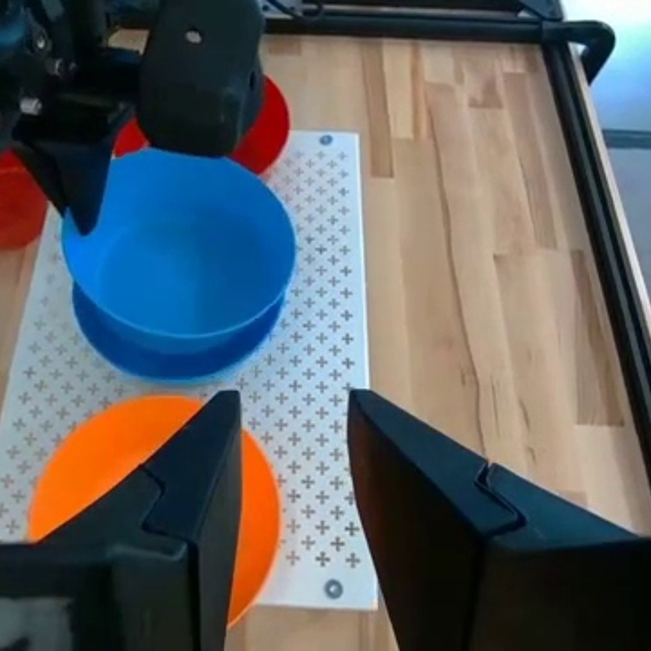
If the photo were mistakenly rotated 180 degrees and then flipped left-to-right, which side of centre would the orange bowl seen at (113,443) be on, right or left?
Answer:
Left
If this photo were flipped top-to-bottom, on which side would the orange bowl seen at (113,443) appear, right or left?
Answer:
Left
